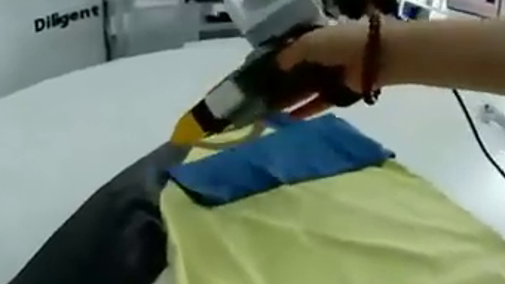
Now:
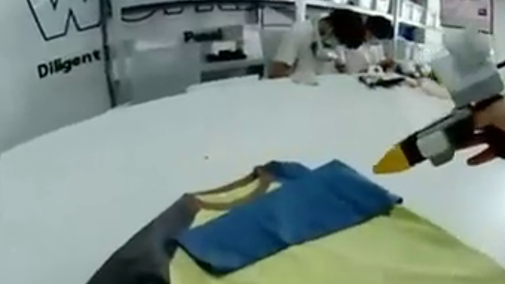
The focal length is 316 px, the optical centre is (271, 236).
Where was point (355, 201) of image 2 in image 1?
[349, 151]
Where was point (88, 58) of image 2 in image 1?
[86, 14]
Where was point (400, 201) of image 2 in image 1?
[392, 156]
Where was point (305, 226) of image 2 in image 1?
[297, 169]
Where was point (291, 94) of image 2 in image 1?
hidden
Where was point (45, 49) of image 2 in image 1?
[43, 4]
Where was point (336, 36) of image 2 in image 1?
[338, 6]
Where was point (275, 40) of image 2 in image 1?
hidden
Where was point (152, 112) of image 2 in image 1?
[149, 63]
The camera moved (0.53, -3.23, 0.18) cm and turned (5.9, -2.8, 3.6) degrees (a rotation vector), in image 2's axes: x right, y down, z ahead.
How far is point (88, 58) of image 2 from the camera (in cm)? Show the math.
Match in image 1: (86, 14)
Lens distortion: too large to triangulate
Depth by eye ≈ 187.7 cm
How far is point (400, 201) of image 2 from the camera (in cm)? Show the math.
Match in image 1: (392, 156)
Lens distortion: too large to triangulate
Depth by eye ≈ 41.2 cm
